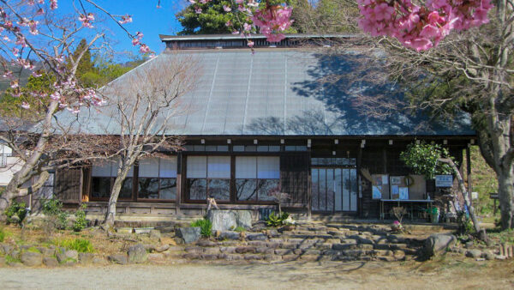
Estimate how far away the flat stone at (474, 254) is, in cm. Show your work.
Edges: (466, 251), (481, 254)
Actual size ≈ 35.7 cm
Size in the image = sqrt((481 - 466)^2 + (254 - 251)^2) = 15 px
Focal length ≈ 420 px
Distance from the camera = focal length * actual size / size in the image = 420 * 35.7 / 15 = 999.6 cm
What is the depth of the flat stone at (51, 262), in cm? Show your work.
Edges: (42, 262), (58, 262)
Actual size ≈ 36.6 cm
Size in the image = 58 - 42 = 16 px
Distance from the camera = focal length * actual size / size in the image = 420 * 36.6 / 16 = 960.8 cm
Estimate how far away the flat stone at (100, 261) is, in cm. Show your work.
Edges: (92, 260), (108, 262)
Actual size ≈ 38.4 cm
Size in the image = sqrt((108 - 92)^2 + (262 - 260)^2) = 16 px
Distance from the camera = focal length * actual size / size in the image = 420 * 38.4 / 16 = 1008.0 cm
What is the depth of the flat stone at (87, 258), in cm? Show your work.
Edges: (78, 258), (94, 258)
Actual size ≈ 37.3 cm
Size in the image = 94 - 78 = 16 px
Distance from the camera = focal length * actual size / size in the image = 420 * 37.3 / 16 = 979.1 cm
